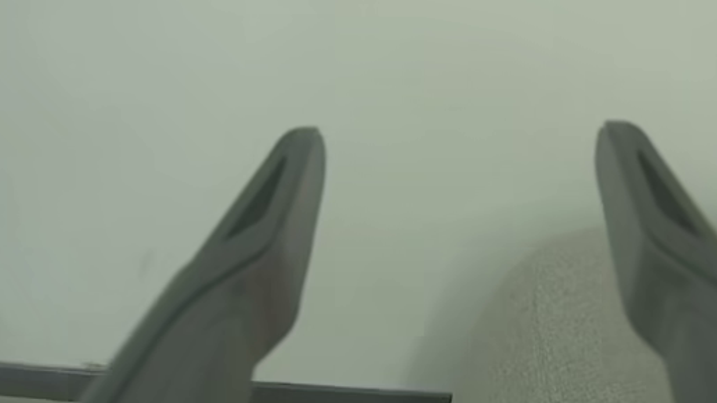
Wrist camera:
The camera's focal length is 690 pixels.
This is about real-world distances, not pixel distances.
**Estimate the distance that separates point x=93, y=57 and point x=149, y=200.**
5.1 in

**How far away from the viewer does point x=50, y=245 sit?**
24.5 in

**What's the z-distance of point x=388, y=106 from the camera?**
19.5 in

**In terms of distance from the camera, does point x=575, y=261 exceed point x=149, y=200? Write 1 for yes and 0 for no.**
0

**Report the depth value at point x=581, y=375.**
13.5 in

